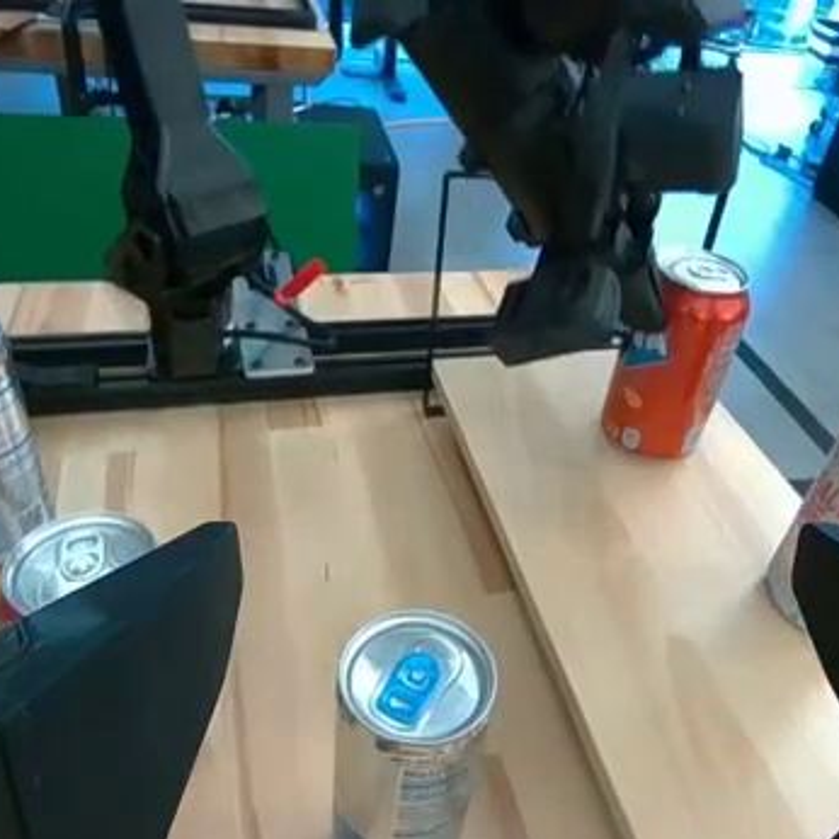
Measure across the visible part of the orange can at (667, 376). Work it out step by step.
Actual size ≈ 12.7 cm
Opposite edges: (640, 451), (713, 256)
Size in the image = √((713 − 640)² + (451 − 256)²) = 208 px
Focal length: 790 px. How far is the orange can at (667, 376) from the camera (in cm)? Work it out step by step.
Distance from the camera = focal length × actual size ÷ size in the image = 790 × 12.7 ÷ 208 = 48.2 cm
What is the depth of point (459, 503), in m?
0.52
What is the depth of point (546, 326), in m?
0.33
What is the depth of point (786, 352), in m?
2.41
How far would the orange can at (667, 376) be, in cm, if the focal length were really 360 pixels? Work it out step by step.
Distance from the camera = focal length × actual size ÷ size in the image = 360 × 12.7 ÷ 208 = 22.0 cm
